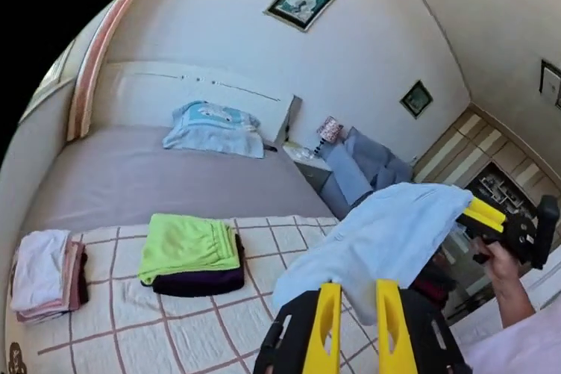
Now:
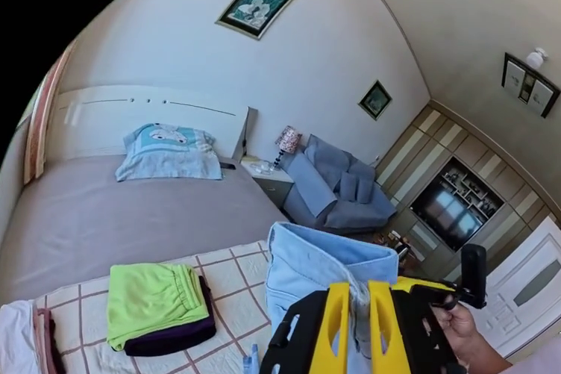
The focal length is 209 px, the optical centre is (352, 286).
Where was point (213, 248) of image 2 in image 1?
[250, 215]
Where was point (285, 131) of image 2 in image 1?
[327, 121]
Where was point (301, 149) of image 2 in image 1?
[341, 140]
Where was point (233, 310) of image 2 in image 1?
[262, 270]
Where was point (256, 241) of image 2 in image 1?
[291, 215]
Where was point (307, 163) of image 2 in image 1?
[346, 154]
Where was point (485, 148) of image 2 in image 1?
[523, 156]
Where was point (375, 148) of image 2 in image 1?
[414, 146]
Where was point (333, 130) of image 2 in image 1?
[373, 124]
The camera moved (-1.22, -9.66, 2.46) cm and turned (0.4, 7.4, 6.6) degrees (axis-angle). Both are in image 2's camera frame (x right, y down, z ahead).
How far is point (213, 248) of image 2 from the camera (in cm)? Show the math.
In image 1: (250, 215)
Lens distortion: too large to triangulate
Depth ~ 83.0 cm
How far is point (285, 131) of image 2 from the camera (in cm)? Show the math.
In image 1: (327, 121)
Lens distortion: too large to triangulate
Depth ~ 173.2 cm
